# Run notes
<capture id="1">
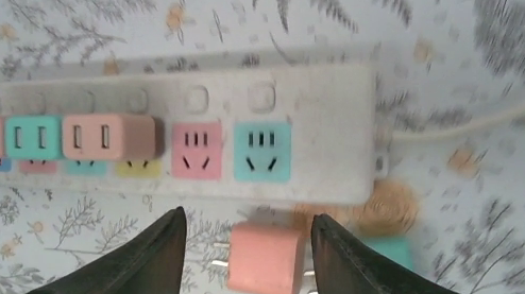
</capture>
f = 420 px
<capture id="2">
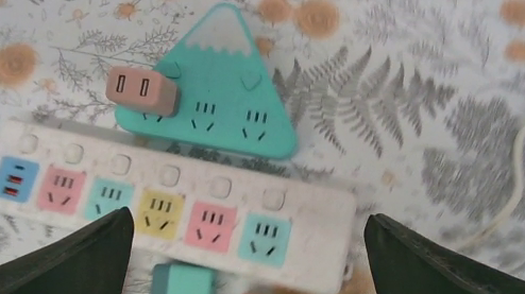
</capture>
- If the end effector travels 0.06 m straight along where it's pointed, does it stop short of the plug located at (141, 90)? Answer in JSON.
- {"answer": true}
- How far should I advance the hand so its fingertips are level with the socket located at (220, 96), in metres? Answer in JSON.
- {"answer_m": 0.177}
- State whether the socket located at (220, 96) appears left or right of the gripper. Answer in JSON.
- {"answer": "left"}
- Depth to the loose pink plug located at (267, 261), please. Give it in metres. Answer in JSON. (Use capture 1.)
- {"answer_m": 0.246}
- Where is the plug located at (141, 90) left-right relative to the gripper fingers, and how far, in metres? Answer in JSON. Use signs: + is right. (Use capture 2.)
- {"right_m": -0.077}
